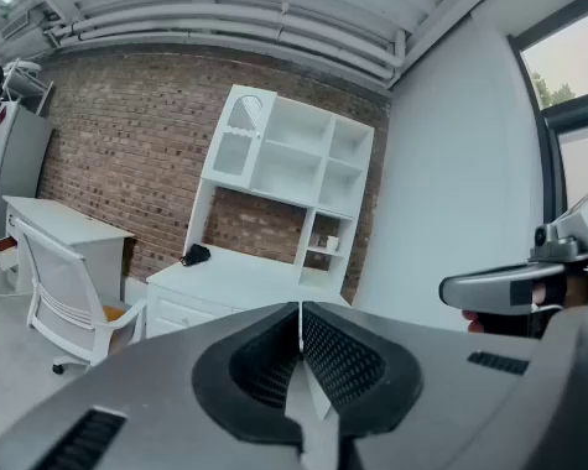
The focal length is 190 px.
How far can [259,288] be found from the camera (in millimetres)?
975

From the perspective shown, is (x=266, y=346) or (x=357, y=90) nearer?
(x=266, y=346)

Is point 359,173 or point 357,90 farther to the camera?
point 357,90

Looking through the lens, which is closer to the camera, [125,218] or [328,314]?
[328,314]

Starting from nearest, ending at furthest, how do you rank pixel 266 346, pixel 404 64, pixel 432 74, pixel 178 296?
pixel 266 346 < pixel 178 296 < pixel 432 74 < pixel 404 64

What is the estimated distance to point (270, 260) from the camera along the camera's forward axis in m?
1.356

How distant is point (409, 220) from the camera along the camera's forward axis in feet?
3.710

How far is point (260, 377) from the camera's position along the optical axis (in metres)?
0.075

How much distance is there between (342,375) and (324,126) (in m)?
1.441

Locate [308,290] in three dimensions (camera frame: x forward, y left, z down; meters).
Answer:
(1.123, -0.089, 0.336)

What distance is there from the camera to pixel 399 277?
113.3 cm

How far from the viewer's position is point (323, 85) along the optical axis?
1339mm

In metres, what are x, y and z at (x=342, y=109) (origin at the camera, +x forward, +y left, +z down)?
(1.384, -0.423, -1.093)

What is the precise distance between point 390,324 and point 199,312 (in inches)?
33.66

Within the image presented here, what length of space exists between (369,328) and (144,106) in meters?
2.021

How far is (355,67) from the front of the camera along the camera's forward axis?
118.1 centimetres

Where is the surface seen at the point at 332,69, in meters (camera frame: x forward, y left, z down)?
(1.311, -0.350, -1.512)

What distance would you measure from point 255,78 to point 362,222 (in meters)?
1.541

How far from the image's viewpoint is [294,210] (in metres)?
1.413

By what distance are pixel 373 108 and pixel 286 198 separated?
127.8 centimetres

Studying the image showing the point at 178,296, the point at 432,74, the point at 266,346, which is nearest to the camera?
the point at 266,346

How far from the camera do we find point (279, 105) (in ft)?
3.547

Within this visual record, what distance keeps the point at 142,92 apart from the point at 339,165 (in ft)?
5.988
